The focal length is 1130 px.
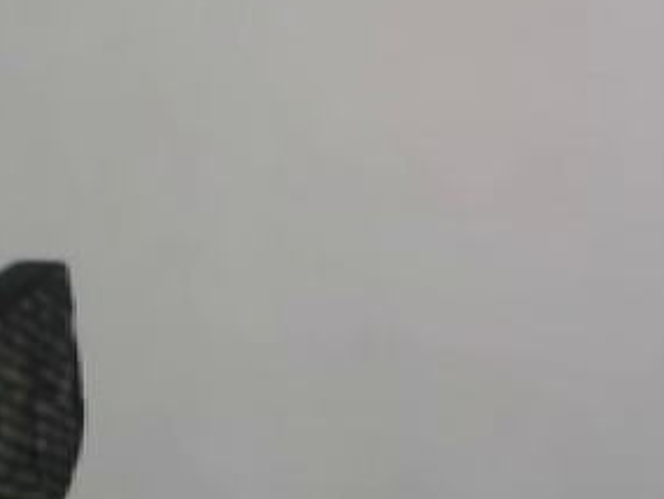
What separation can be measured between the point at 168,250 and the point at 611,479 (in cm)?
15.1

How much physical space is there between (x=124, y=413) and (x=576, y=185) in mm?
151

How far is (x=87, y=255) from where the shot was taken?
1.148 feet

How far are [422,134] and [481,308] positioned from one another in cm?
5.6

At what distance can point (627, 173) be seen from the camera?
1.143 feet

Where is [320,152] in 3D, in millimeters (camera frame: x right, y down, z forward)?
(-4, -29, 349)

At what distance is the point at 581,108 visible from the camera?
0.35m

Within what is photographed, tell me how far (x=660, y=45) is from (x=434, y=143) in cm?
7.9

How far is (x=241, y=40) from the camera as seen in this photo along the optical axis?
0.35 meters

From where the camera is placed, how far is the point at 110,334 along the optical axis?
35.1cm

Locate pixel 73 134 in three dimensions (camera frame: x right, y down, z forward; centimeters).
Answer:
(-7.7, -3.5, 34.9)

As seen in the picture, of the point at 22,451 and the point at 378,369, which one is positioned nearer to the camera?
the point at 22,451

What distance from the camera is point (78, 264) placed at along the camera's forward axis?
35.0 cm

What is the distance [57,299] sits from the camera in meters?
0.12

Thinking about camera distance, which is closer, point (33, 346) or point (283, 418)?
point (33, 346)

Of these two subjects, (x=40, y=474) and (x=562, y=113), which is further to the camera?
(x=562, y=113)

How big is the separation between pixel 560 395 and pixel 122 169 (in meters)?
0.15

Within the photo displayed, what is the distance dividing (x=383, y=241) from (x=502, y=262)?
0.04 m

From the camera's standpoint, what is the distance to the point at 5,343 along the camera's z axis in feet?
0.35

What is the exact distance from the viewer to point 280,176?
349 mm

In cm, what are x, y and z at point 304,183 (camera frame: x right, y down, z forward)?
(-0.9, -2.0, 34.9)
